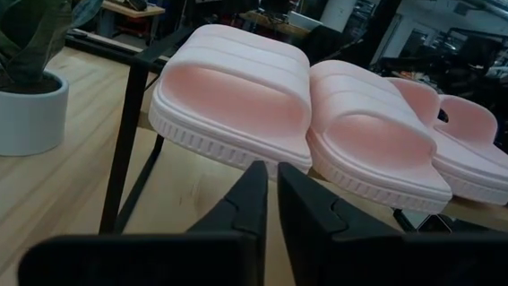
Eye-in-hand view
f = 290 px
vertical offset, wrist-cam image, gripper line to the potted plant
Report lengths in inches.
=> up 2.5
